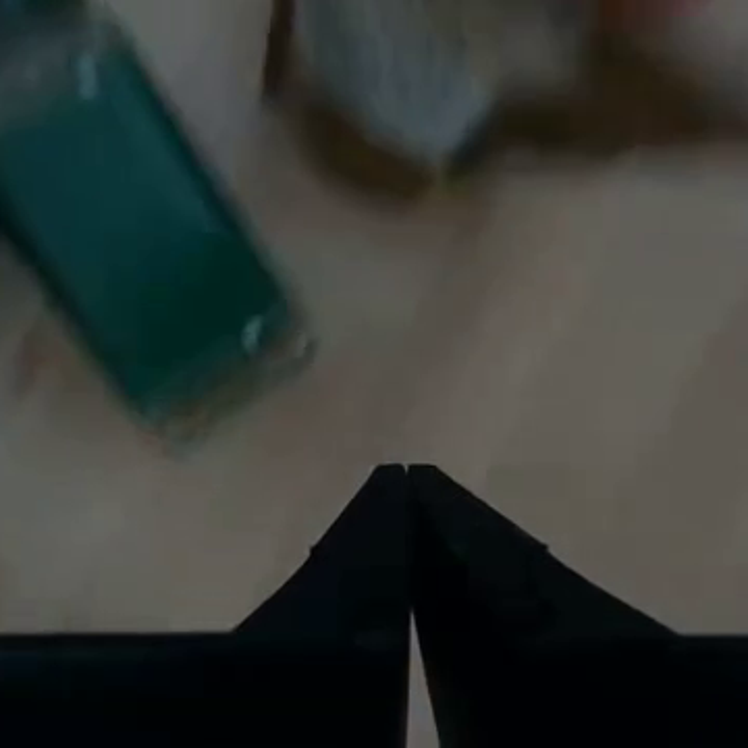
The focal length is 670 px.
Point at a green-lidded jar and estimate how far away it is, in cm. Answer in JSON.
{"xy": [117, 215], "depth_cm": 13.1}
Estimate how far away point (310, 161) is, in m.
0.180
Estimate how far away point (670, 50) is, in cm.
19.8
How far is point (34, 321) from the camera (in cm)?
17.1
